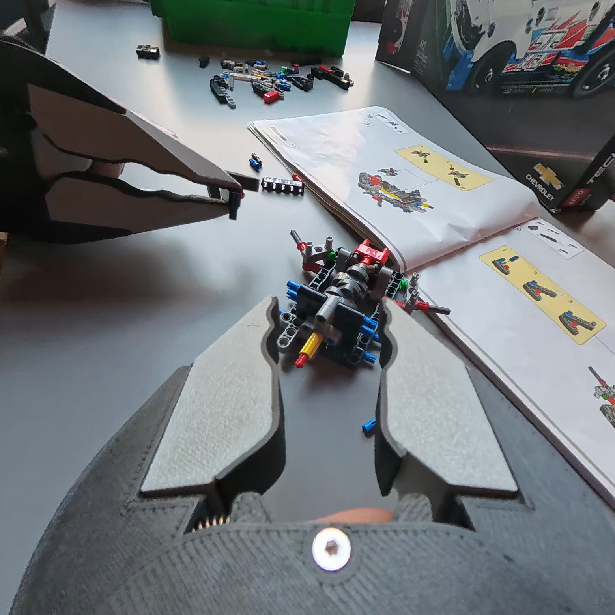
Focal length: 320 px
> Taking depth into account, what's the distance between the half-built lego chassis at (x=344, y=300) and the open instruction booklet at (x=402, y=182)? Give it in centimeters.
19.6 cm
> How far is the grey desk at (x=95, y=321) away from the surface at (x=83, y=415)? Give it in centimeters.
6.0 cm
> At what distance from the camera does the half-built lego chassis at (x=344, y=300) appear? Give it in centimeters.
19.1 cm
